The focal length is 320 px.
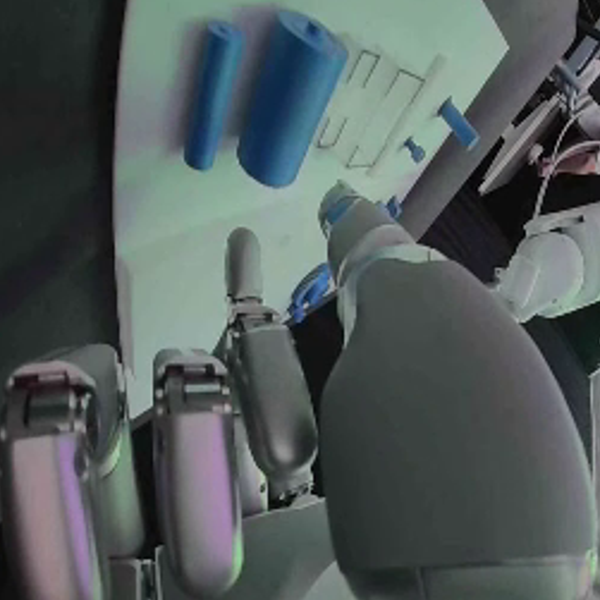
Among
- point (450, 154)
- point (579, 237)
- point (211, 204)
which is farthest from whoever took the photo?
point (450, 154)

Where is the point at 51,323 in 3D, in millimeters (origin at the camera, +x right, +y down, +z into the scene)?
(-139, 9, 150)

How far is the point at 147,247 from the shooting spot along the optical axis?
0.164 meters

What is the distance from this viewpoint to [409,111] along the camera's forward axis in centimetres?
24.0

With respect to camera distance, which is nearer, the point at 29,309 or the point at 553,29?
the point at 29,309

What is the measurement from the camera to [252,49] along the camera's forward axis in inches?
4.83

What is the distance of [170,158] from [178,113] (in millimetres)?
20

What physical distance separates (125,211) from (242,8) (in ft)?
0.289

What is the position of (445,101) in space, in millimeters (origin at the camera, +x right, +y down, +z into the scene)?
(135, -152, 264)

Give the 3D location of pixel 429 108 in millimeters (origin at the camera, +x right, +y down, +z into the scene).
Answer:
(113, -138, 255)

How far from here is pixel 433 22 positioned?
179 millimetres

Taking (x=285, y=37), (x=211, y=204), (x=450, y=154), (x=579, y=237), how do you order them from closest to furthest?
(x=285, y=37), (x=211, y=204), (x=579, y=237), (x=450, y=154)

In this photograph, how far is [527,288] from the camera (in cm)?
33.3

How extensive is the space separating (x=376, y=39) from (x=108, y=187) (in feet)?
0.514

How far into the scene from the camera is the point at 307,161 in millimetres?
211

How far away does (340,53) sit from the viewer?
11.4 cm

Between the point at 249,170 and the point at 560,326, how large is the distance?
10.337ft

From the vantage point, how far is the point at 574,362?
2.200 meters

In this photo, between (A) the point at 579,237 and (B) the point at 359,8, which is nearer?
(B) the point at 359,8

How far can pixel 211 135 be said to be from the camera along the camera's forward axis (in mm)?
123

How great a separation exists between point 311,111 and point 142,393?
0.865 ft

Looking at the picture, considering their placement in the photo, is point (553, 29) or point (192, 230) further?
point (553, 29)

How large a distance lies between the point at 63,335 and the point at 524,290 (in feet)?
1.477
